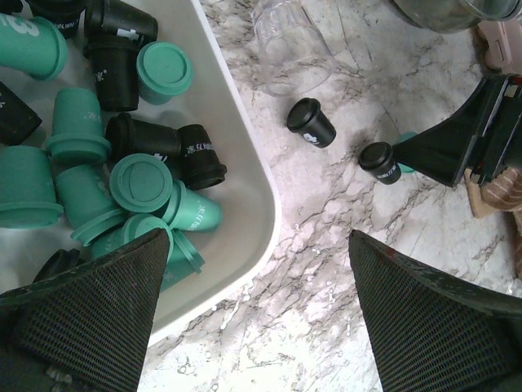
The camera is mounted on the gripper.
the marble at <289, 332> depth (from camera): 28 centimetres
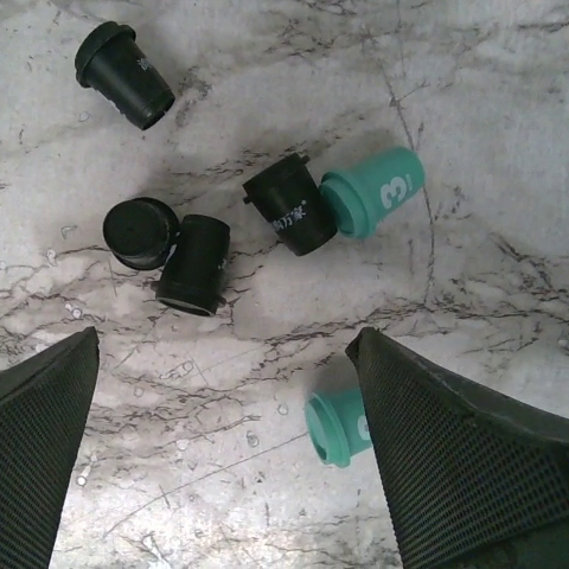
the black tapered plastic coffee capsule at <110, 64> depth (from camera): 21 centimetres
